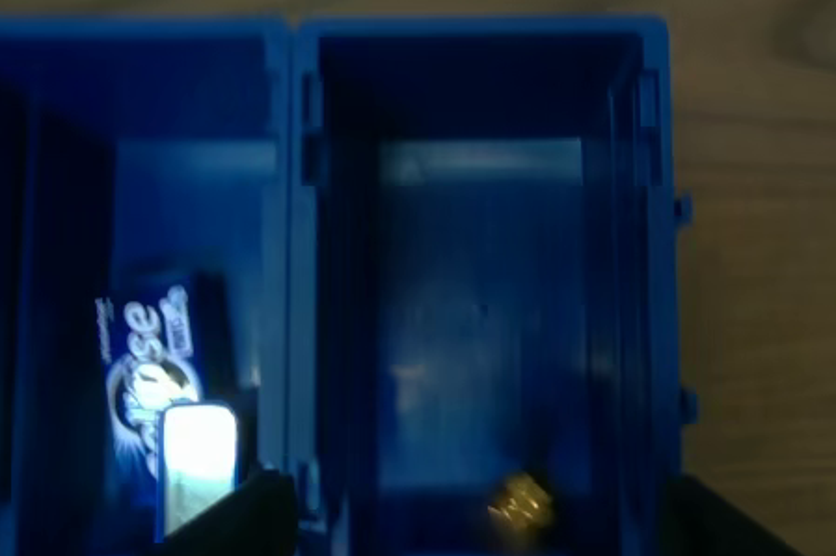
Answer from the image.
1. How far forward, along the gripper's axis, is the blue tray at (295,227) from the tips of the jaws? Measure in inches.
2.9 in.
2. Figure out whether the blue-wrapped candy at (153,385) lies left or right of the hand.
Left.
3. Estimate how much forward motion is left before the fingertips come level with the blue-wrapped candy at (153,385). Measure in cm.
8.9 cm.
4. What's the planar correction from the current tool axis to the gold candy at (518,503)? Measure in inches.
0.4 in to the right / 3.7 in down.
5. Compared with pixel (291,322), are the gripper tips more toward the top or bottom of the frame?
Bottom.
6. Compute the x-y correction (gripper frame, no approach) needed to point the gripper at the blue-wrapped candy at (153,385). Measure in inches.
4.5 in to the left / 2.0 in down.
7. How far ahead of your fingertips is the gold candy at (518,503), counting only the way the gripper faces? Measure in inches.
3.2 in.
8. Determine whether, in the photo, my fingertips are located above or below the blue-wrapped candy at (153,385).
Below.
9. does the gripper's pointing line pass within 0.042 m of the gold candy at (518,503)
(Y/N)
N.
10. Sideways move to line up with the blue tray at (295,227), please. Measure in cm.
5.1 cm to the left.
